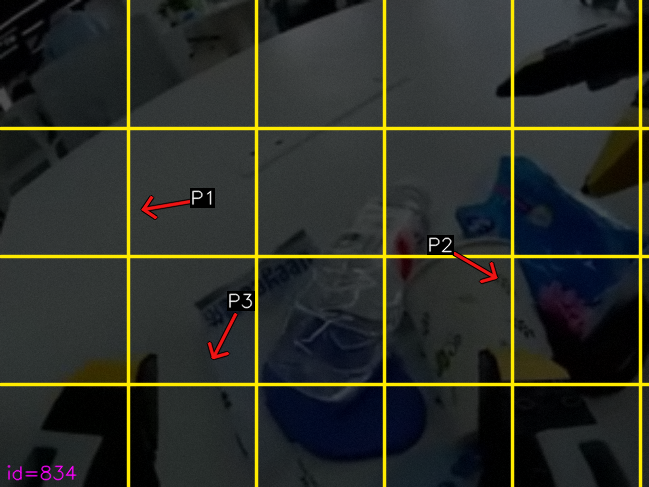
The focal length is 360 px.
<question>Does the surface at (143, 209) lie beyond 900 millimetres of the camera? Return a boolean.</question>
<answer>False</answer>
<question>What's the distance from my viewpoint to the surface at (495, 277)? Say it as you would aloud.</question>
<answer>One hundred forty-seven millimetres.</answer>
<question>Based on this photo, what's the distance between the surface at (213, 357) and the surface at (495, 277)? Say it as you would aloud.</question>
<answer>One hundred seventy-nine millimetres.</answer>
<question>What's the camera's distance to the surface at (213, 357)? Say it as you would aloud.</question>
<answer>Two hundred twenty-five millimetres.</answer>
